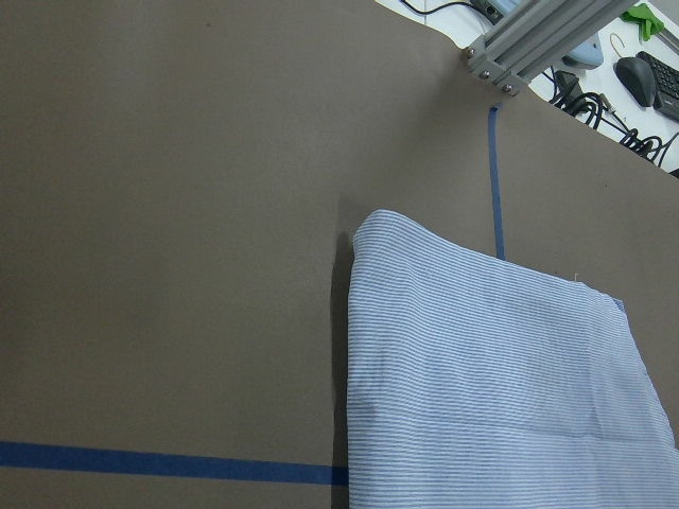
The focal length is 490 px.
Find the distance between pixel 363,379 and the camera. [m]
0.31 metres
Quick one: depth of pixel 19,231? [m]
0.24 metres
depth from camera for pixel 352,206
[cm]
36 centimetres
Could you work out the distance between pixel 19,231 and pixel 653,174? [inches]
27 inches
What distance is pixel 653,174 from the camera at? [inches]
25 inches
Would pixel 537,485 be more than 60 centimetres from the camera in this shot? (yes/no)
no
